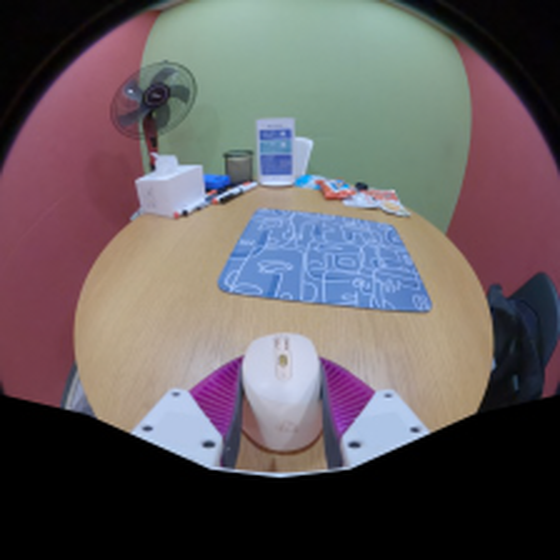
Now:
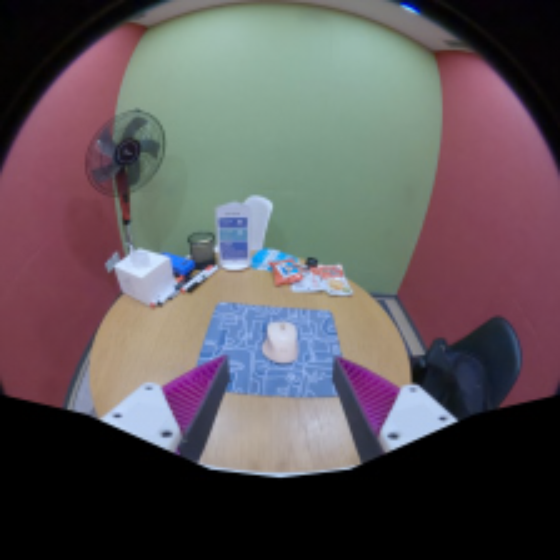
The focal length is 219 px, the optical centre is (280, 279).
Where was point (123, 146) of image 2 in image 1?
[151, 90]
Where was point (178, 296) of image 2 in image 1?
[209, 206]
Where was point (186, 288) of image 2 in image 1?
[219, 199]
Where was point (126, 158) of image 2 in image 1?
[154, 101]
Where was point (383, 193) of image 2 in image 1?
[423, 147]
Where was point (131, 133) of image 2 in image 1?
[159, 81]
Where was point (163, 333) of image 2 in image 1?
[185, 238]
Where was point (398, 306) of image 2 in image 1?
hidden
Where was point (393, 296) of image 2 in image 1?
hidden
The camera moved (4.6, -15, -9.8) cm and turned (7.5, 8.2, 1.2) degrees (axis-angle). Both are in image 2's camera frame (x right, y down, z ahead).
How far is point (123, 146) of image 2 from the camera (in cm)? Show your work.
Same point in image 1: (151, 90)
Lens distortion: too large to triangulate
Depth ~ 63.2 cm
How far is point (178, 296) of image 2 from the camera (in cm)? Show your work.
Same point in image 1: (209, 206)
Lens distortion: too large to triangulate
Depth ~ 56.3 cm
